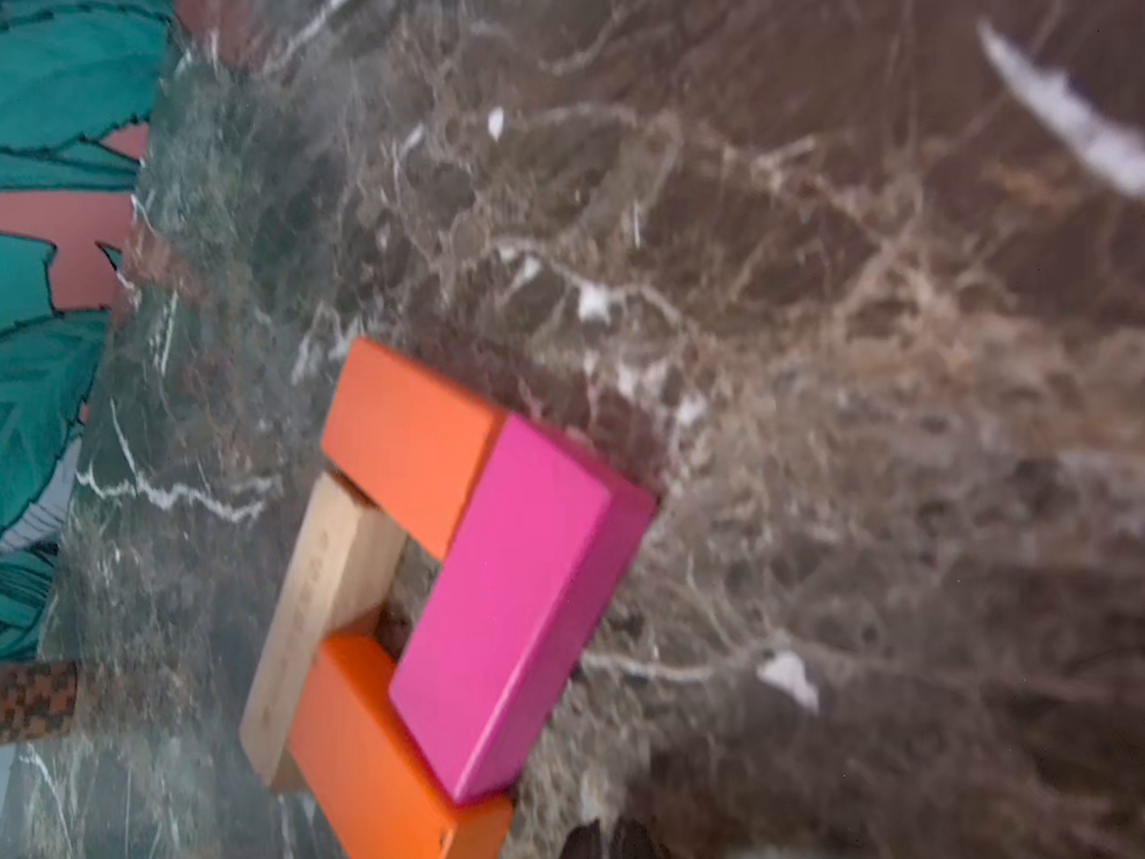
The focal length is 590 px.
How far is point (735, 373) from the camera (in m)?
0.097
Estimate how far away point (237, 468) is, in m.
0.218
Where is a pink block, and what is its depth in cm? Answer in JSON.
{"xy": [551, 529], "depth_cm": 9.8}
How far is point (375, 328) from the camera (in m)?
0.168
